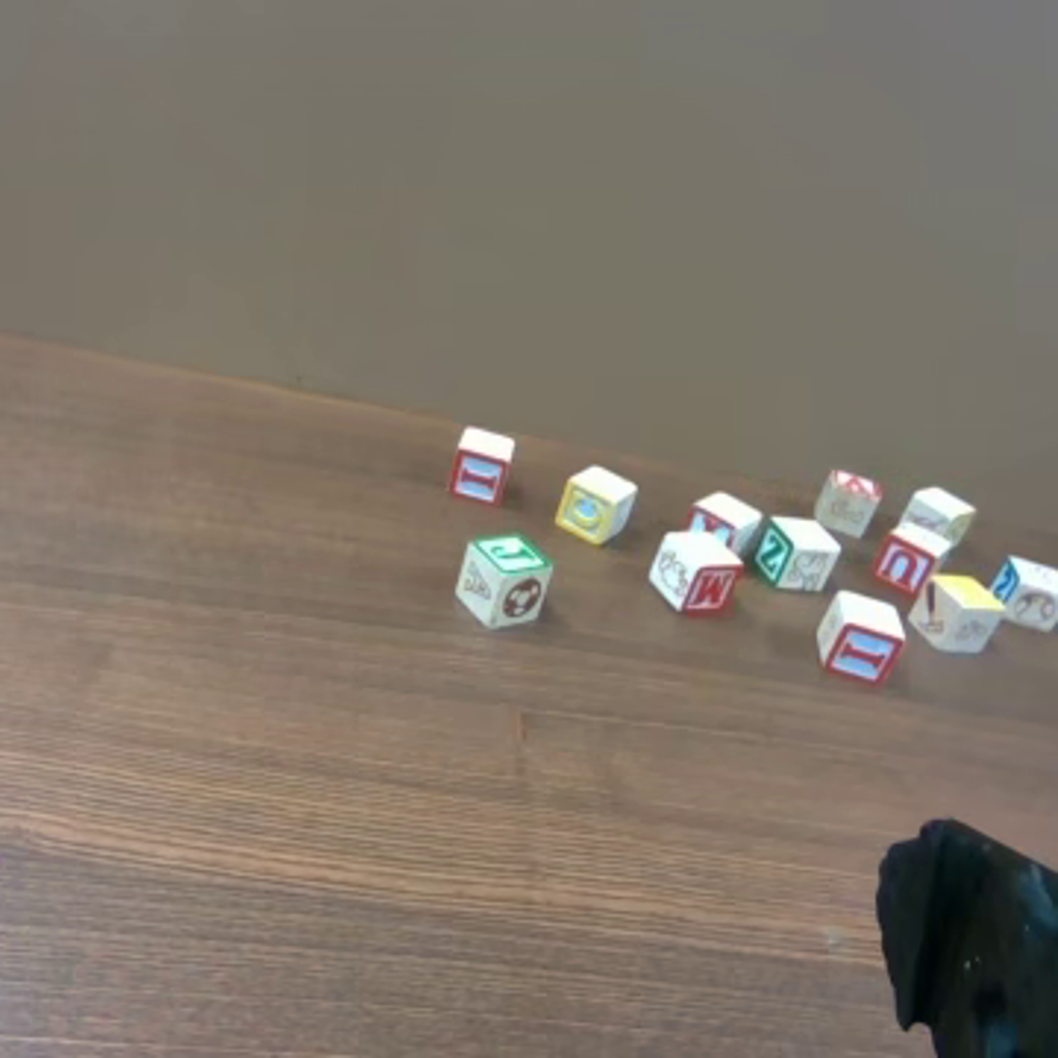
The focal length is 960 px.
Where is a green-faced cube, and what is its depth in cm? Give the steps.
Pixel: (794, 559)
Edge pixels: (761, 542), (834, 566)
Apparent size = sqrt((834 - 761)**2 + (566 - 542)**2) = 77 px
Actual size ~ 4.0 cm
Depth = focal length * actual size / apparent size = 960 * 4.0 / 77 = 49.9 cm
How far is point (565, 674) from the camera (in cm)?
41.6
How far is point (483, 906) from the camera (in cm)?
30.3
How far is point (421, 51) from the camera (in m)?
0.521
